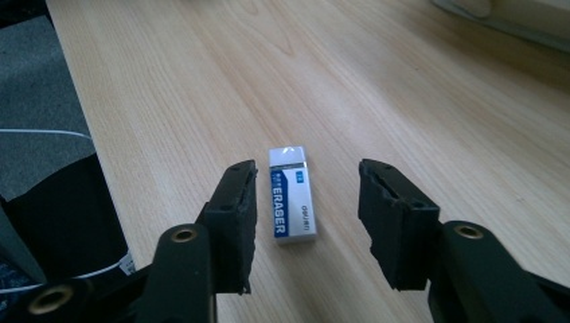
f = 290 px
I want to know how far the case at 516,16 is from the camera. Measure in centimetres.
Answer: The case at 516,16 sits about 15.9 cm away.
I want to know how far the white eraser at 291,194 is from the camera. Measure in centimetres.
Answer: The white eraser at 291,194 sits about 12.4 cm away.
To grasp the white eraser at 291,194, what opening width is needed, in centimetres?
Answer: Around 1.7 cm across.
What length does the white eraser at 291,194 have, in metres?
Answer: close to 0.042 m
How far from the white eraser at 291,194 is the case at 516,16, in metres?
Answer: Roughly 0.159 m.
